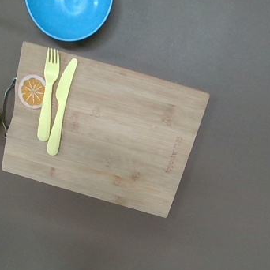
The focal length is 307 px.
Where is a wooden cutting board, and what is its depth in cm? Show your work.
Pixel: (117, 136)
Endpoints: (13, 105), (188, 156)
Size in the image = √((188 − 13)² + (156 − 105)²) = 182 px
Physical size ≈ 32.5 cm
Depth = focal length × physical size ÷ size in the image = 307 × 32.5 ÷ 182 = 54.8 cm
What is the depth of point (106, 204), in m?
0.60
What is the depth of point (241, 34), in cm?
49.5
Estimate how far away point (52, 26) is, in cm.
48.7
